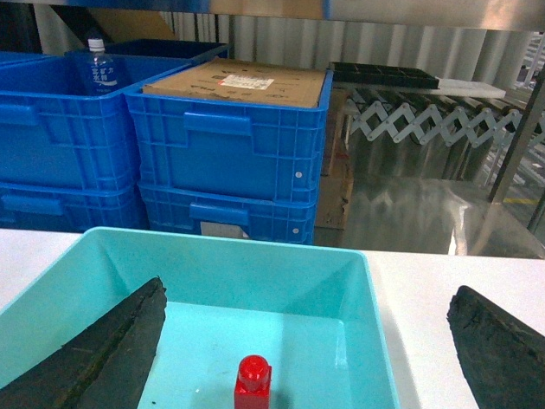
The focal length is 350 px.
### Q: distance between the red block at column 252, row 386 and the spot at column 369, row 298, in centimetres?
roughly 13.1 centimetres

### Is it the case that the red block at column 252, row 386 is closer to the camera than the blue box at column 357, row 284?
Yes

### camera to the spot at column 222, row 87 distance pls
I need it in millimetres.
Maybe 657 millimetres.

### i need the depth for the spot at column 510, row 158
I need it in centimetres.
About 120.2 centimetres.

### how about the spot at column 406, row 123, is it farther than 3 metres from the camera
No

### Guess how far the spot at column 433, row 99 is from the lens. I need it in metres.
Estimated at 1.478 metres.

